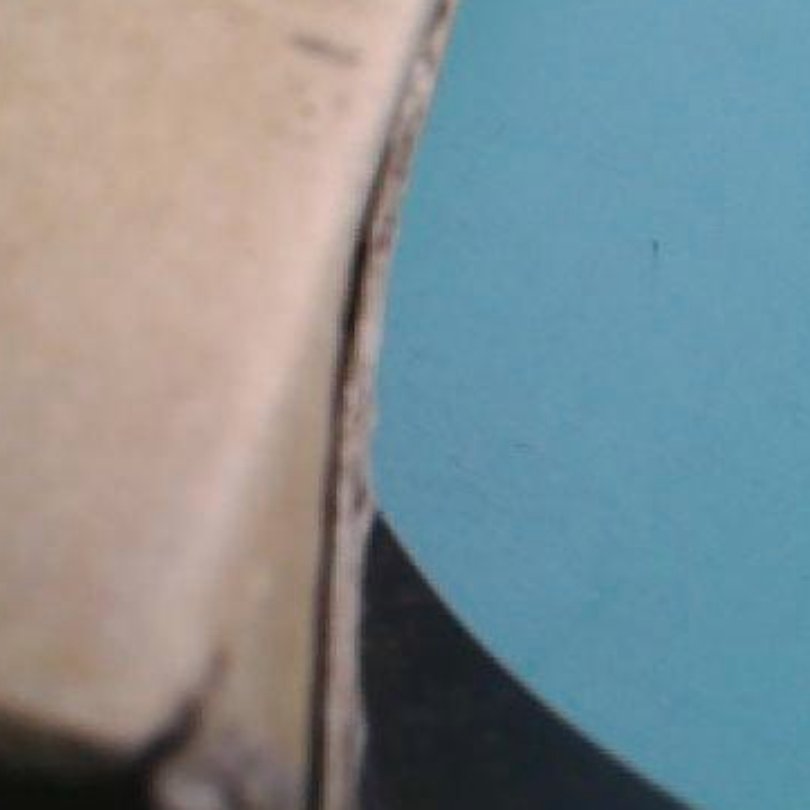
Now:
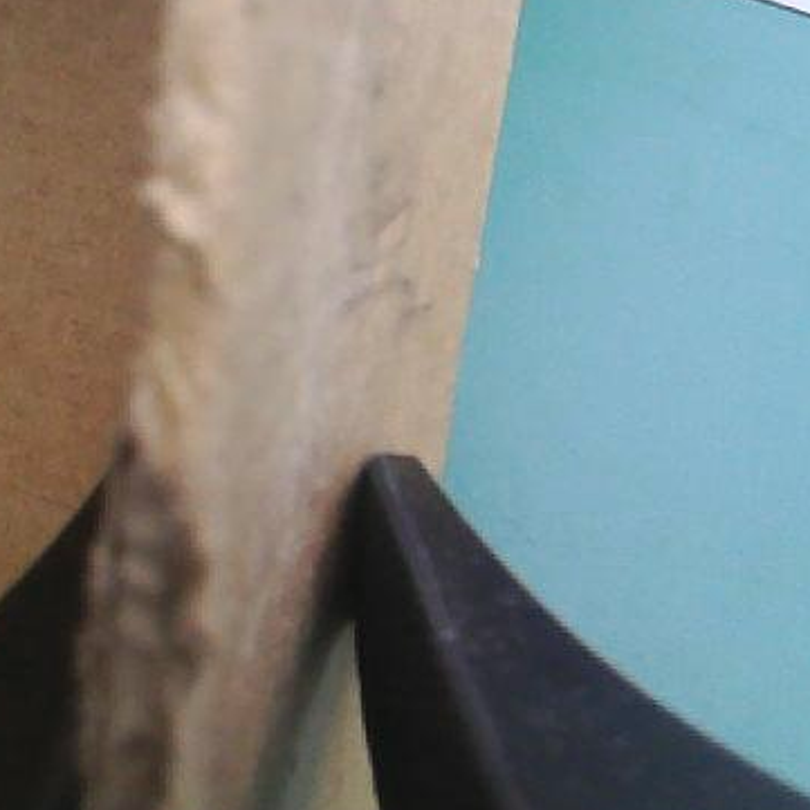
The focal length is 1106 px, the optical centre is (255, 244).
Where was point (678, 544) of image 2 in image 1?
[518, 123]
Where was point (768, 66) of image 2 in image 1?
out of view
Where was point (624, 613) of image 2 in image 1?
[453, 183]
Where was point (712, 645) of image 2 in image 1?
[542, 217]
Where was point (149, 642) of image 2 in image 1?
moved
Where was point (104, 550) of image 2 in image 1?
on the gripper
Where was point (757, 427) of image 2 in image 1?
[612, 24]
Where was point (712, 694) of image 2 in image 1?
[537, 262]
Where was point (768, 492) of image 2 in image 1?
[616, 84]
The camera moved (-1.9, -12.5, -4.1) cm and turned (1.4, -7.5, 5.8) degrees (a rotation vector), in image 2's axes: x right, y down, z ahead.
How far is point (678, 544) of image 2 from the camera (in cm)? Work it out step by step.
In image 1: (518, 123)
Lens distortion: small
Without the rotation = (518, 123) rotated by (-1.4, 7.5, -5.8) degrees = (663, 112)
Shift in y = 112 − 544 = -432 px
Pixels from centre = 112 − 244 = -132 px
Depth = (focal length × move down − pixels from centre × move ahead) ÷ shift = (1106 × (-12.5) − (-132) × (-4.1)) ÷ (-432) = (-13825 − 541.2) ÷ (-432) = -14366.2 ÷ (-432) = 33.3 cm
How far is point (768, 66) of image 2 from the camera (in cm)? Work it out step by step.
In image 1: out of view, so can't triangulate
Depth ≈ 40.4 cm
